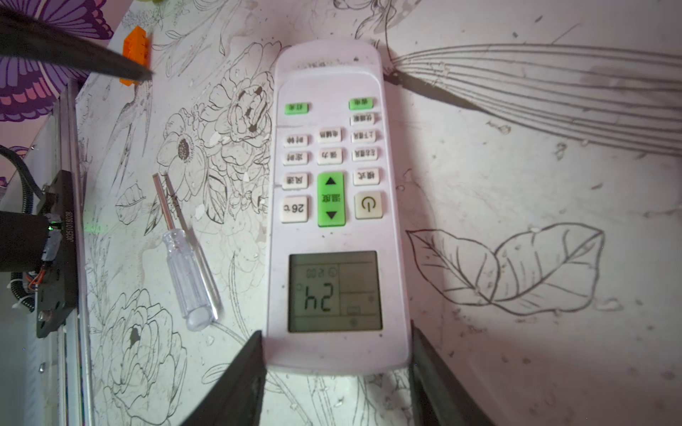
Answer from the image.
| EE vertical move in image to aim at the white remote at pixel (337, 327) | up |
| the screwdriver at pixel (183, 265) L/R | left |
| end effector to the screwdriver at pixel (183, 265) axial | 0.08m |
| the white remote at pixel (337, 327) depth (from camera) | 0.09m |
